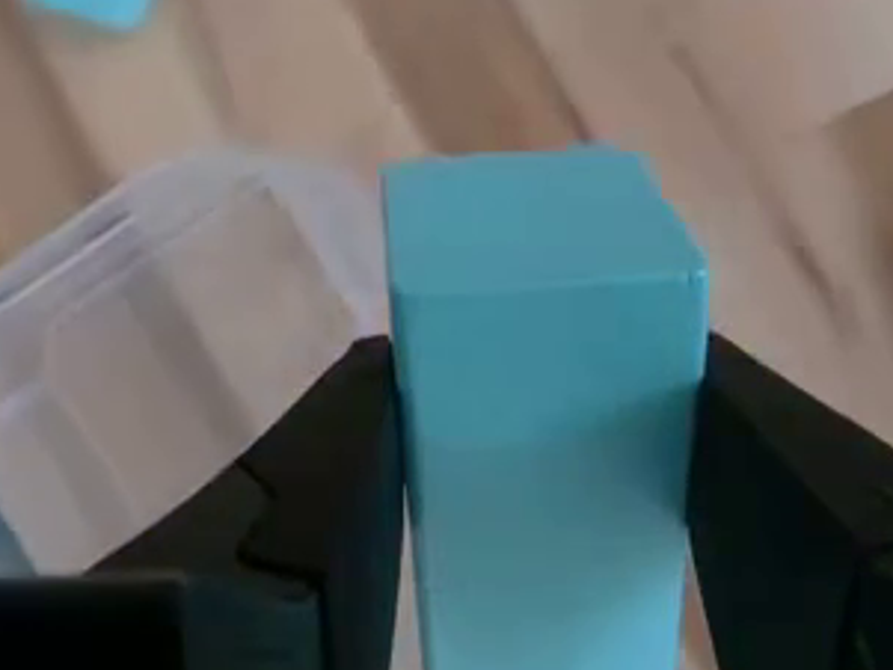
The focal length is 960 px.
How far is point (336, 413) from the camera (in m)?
0.085
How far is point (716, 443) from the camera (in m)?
0.084
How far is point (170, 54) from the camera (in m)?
0.279
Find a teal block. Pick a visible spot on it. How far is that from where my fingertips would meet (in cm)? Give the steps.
Where the fingertips would meet: at (537, 375), depth ~ 10.9 cm
Teal block: at (547, 259), depth ~ 9.0 cm
Forward = object depth - fingertip depth = 9.0 - 10.9 = -1.9 cm
Right of the fingertips ~ -0.1 cm
Down from the fingertips ~ -1.4 cm
Distance = sqrt(forward**2 + right**2 + down**2) = sqrt((-1.9)**2 + (-0.1)**2 + (-1.4)**2) = 2.4 cm
